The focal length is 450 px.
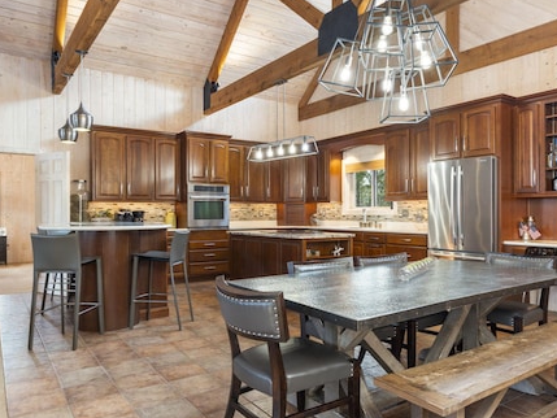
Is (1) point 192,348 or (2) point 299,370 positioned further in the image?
(1) point 192,348

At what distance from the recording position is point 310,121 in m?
8.97

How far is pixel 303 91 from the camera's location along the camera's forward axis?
9.02m

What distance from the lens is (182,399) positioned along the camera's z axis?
9.47 feet

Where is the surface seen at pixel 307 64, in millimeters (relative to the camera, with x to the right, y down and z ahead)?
(349, -1740, 5385)

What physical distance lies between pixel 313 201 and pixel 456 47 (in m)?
3.70

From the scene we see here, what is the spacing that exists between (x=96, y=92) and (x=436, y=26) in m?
6.16

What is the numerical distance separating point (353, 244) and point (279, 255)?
1.45 meters

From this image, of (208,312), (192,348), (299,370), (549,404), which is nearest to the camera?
(299,370)

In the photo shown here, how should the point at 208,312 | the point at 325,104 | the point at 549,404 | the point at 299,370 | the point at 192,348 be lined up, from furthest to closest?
1. the point at 325,104
2. the point at 208,312
3. the point at 192,348
4. the point at 549,404
5. the point at 299,370

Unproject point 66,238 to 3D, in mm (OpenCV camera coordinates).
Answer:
(-1763, 244, 3866)

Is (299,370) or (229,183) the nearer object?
(299,370)

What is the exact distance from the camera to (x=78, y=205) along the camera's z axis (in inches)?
277

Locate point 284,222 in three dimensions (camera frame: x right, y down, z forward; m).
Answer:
(0.14, 0.27, 8.91)

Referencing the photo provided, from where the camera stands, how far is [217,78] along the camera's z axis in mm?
7843

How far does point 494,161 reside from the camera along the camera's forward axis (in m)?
5.08

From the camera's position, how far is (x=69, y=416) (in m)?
2.68

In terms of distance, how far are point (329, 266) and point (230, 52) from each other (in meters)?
5.55

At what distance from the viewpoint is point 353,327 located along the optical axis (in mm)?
1838

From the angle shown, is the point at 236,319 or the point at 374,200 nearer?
the point at 236,319

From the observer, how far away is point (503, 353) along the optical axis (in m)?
2.28

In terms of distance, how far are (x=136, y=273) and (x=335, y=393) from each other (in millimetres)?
2825

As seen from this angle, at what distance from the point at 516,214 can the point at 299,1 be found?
3.76 metres
